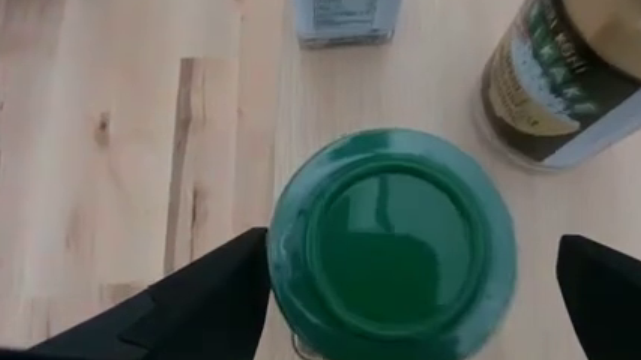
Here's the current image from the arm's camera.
The depth at point <24, 314> is 33.5 centimetres.
The distance between the lens and point <551, 99> is 14.3 centimetres.
From where the picture was taken, the green-lidded jar @ <389, 252> is about 8.4 centimetres away.
Point <278, 239> lies at roughly 8.7 centimetres from the camera.
The image puts point <374, 41> at a depth of 20.9 centimetres.
